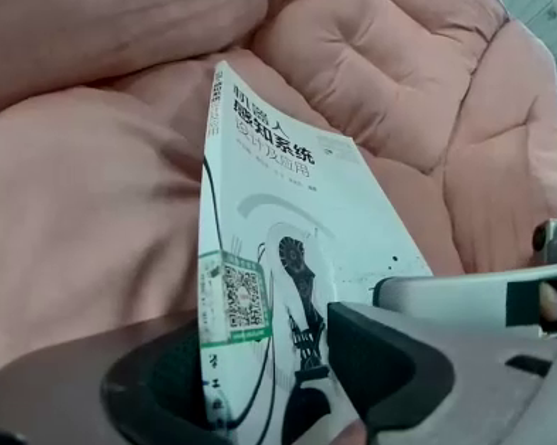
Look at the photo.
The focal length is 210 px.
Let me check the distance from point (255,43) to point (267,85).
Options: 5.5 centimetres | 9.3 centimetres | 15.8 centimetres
9.3 centimetres
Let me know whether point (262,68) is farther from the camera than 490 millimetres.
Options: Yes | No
No
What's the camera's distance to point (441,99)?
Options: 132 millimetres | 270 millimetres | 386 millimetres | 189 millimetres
270 millimetres
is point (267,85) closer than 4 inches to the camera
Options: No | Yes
No
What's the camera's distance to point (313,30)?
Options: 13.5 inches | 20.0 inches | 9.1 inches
9.1 inches
